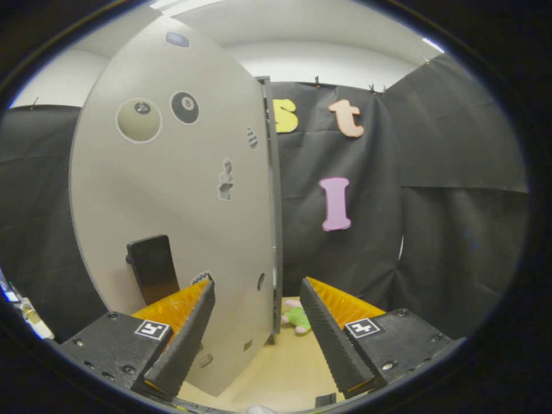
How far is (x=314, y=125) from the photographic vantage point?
0.951 metres

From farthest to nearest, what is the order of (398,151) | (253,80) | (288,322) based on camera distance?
(398,151) > (288,322) > (253,80)

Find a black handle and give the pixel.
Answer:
(153, 267)

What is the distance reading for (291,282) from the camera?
1032mm

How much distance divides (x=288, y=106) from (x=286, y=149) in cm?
32.1

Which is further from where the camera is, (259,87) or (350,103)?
(350,103)

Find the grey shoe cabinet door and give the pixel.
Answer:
(177,201)

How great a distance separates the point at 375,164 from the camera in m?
0.915

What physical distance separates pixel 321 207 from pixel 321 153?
1.115ft

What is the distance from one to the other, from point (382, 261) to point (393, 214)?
0.328 meters

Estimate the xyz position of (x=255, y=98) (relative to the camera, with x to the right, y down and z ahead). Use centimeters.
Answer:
(-3.8, -28.7, 35.3)

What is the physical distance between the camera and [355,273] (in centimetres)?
99.3

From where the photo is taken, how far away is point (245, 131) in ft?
1.026

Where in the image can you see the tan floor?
[287, 367]

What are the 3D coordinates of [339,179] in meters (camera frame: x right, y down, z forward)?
(0.351, -0.170, 0.965)

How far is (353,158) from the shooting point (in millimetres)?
940

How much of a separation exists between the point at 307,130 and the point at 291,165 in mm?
263

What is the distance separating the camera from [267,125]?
1.322 ft

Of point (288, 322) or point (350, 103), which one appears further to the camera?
point (350, 103)

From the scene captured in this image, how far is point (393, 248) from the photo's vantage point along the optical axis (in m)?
0.918
